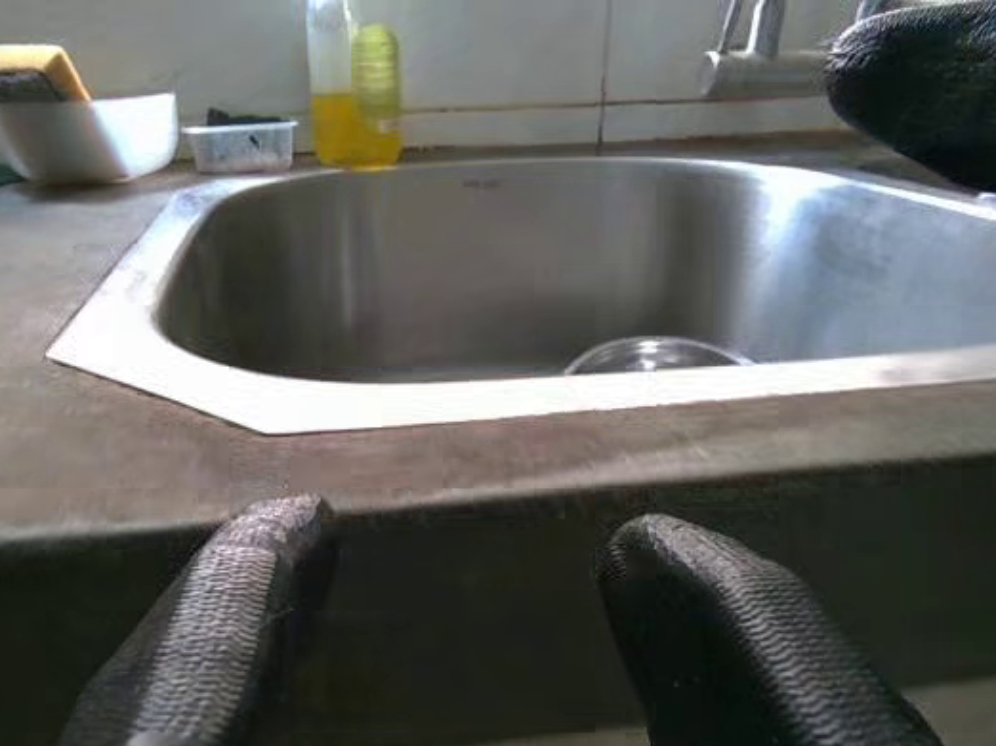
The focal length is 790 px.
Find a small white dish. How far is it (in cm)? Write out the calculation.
Position in the image: (96, 142)
Edge pixels: (78, 102), (81, 182)
Size in the image = sqrt((81 - 78)^2 + (182 - 102)^2) = 80 px
Actual size ≈ 5.4 cm
Distance from the camera = focal length * actual size / size in the image = 790 * 5.4 / 80 = 53.3 cm
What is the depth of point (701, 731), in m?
0.076
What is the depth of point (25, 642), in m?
0.165
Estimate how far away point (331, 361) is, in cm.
63.3
